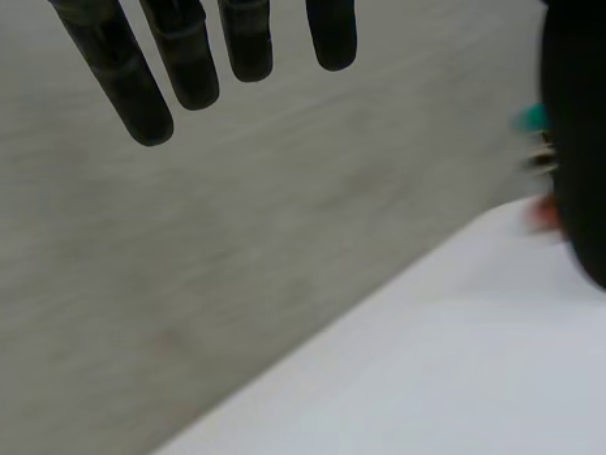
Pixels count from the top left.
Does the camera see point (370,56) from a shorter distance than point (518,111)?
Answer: Yes
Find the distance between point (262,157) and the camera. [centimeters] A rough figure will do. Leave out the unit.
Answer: 75
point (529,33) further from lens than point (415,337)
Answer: Yes
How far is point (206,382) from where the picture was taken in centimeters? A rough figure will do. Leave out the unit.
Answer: 67
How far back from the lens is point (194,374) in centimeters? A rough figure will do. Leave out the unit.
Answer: 66
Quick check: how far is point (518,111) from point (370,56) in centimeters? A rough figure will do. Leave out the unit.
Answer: 37
